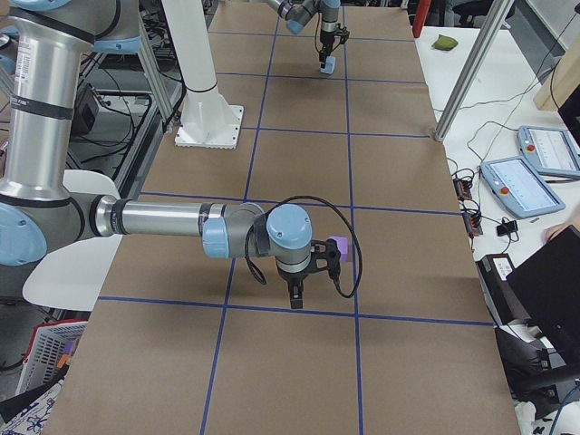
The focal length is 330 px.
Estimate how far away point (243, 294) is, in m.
1.043
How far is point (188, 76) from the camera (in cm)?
122.3
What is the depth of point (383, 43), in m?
1.891
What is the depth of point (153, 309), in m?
1.013
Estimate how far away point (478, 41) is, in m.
1.092
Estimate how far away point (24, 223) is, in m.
0.558
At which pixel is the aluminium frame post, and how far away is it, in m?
(497, 15), 1.017 m
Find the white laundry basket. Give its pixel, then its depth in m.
(52, 344), 1.657 m
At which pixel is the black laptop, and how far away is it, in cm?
(546, 285), 86.8 cm
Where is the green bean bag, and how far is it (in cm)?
(445, 43), 203.6 cm
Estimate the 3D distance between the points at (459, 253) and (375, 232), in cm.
28.0
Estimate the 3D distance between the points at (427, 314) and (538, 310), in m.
0.287
